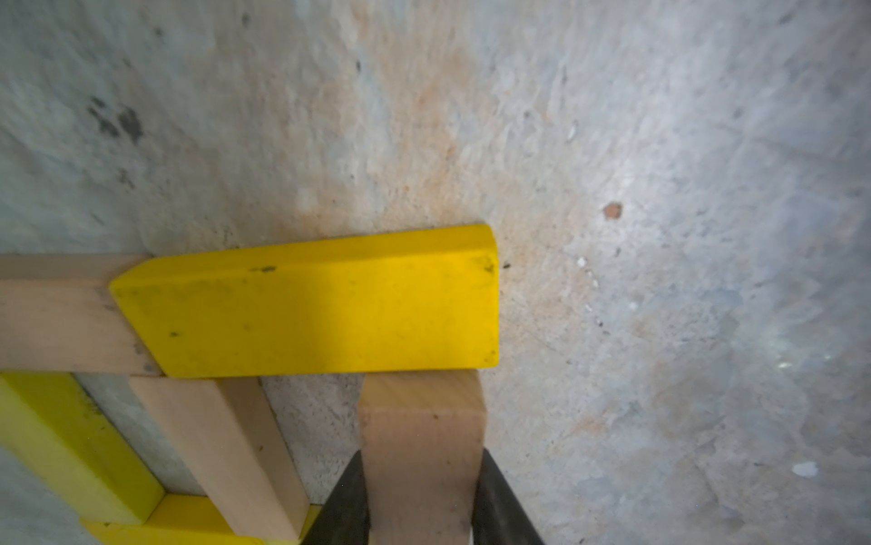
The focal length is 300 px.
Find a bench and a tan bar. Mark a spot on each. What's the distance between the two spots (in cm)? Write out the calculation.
Bench: at (661, 237), depth ≈ 6.7 cm
Tan bar: at (423, 439), depth ≈ 7.3 cm
Difference in the image plane ≈ 6.9 cm
Depth difference = 7.3 − 6.7 = 0.6 cm
Straight-line distance = √(difference in the image plane² + depth difference²) = √(6.9² + 0.6²) = 6.9 cm
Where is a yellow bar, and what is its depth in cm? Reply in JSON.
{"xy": [307, 303], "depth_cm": 6.7}
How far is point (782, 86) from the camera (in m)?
0.05
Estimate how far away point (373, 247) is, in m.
0.07
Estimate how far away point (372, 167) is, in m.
0.06
